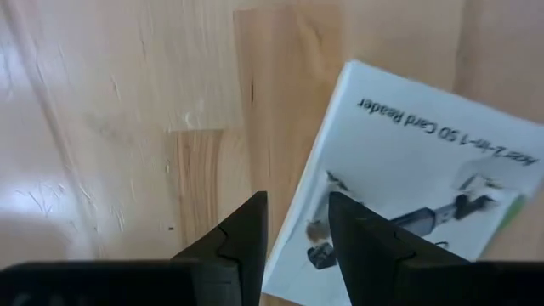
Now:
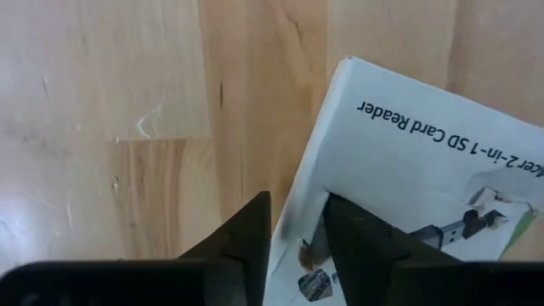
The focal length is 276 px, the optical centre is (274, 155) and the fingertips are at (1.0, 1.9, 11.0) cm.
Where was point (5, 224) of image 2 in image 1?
[88, 198]
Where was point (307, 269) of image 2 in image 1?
[313, 242]
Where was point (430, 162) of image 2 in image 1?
[422, 152]
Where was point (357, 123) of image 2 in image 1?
[357, 118]
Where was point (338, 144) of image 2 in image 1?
[342, 136]
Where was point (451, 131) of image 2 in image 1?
[443, 124]
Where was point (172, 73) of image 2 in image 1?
[213, 75]
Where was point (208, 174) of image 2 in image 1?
[241, 157]
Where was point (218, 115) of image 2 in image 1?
[250, 109]
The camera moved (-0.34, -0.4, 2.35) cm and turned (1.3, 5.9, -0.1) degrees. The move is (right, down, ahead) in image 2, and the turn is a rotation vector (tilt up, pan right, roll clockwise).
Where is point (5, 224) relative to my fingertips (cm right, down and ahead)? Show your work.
Same point in image 1: (88, 198)
Lens distortion: small
Without the rotation = (88, 198) rotated by (-1.3, -5.9, 0.1) degrees = (42, 208)
Shift in x = 42 - 5 = 37 px
Pixels from centre = 42 - 274 = -232 px
Depth = (focal length * move right - pixels from centre * move ahead) / shift = (276 * (-0.34) - (-232) * 2.35) / 37 = (-93.84 - (-545.2)) / 37 = 451.36 / 37 = 12.2 cm
Right of the camera = (x - centre x) * depth / focal length = (5 - 274) * 12.2 / 276 = -11.9 cm
Down from the camera = (y - centre y) * depth / focal length = (224 - 155) * 12.2 / 276 = 3.0 cm
Offset = (right, down, depth) - fingertips = (-11.9, 3.0, 12.2) - (1.0, 1.9, 11.0) = (-12.9, 1.1, 1.2) cm
Between the fingers? no
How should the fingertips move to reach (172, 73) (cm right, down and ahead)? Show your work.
Same point in image 1: (213, 75)
Lens distortion: small
Without the rotation = (213, 75) rotated by (-1.3, -5.9, 0.1) degrees = (183, 79)
Shift in x = 183 - 172 = 11 px
Pixels from centre = 183 - 274 = -91 px
Depth = (focal length * move right - pixels from centre * move ahead) / shift = (276 * (-0.34) - (-91) * 2.35) / 11 = (-93.84 - (-213.85)) / 11 = 120.01 / 11 = 10.9 cm
Right of the camera = (x - centre x) * depth / focal length = (172 - 274) * 10.9 / 276 = -4.0 cm
Down from the camera = (y - centre y) * depth / focal length = (73 - 155) * 10.9 / 276 = -3.2 cm
Offset = (right, down, depth) - fingertips = (-4.0, -3.2, 10.9) - (1.0, 1.9, 11.0) = (-5.0, -5.1, -0.1) cm
Between the fingers? no
